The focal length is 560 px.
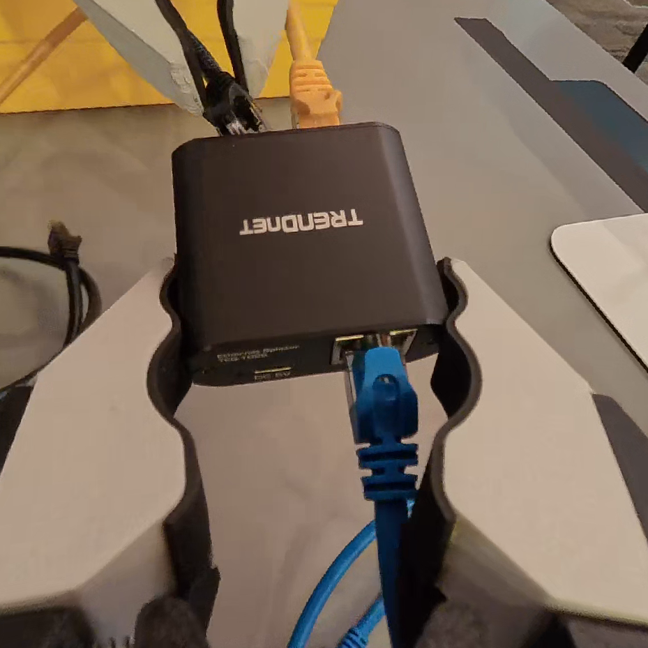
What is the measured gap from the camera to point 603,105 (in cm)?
58.0

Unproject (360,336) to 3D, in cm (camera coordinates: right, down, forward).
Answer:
(0.7, 0.2, 10.7)

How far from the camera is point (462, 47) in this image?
0.594 metres

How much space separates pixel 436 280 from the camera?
11.2cm

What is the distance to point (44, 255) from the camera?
296 millimetres

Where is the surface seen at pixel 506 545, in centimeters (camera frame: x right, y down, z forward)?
(2.2, 2.6, 6.8)

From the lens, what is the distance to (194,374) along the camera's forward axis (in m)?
0.111

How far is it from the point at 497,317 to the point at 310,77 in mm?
77

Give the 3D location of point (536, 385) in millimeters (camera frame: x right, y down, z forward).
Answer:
(35, 10, 93)

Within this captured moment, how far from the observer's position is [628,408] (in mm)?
334

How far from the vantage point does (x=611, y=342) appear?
0.366 m

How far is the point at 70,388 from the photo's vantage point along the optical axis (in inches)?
3.51

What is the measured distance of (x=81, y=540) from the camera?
2.63 inches
